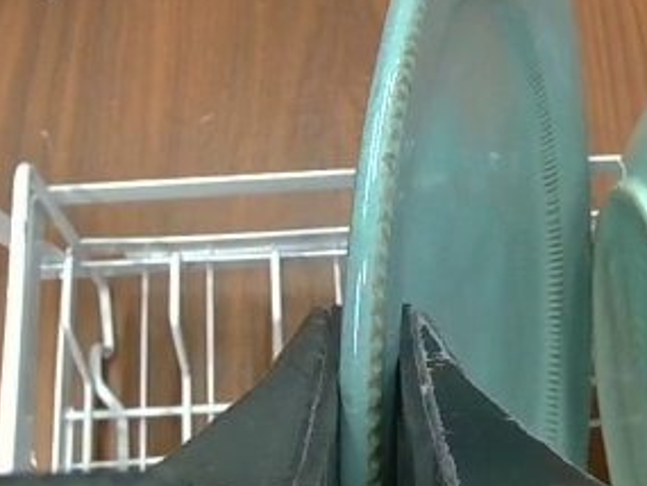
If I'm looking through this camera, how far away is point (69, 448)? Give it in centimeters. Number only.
36.9
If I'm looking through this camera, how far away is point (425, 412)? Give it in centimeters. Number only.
9.7
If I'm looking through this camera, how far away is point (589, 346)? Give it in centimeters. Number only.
25.9
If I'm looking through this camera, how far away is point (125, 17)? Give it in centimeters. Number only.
45.9
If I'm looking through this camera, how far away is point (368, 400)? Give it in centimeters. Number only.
10.9
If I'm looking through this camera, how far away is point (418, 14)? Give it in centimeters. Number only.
12.4
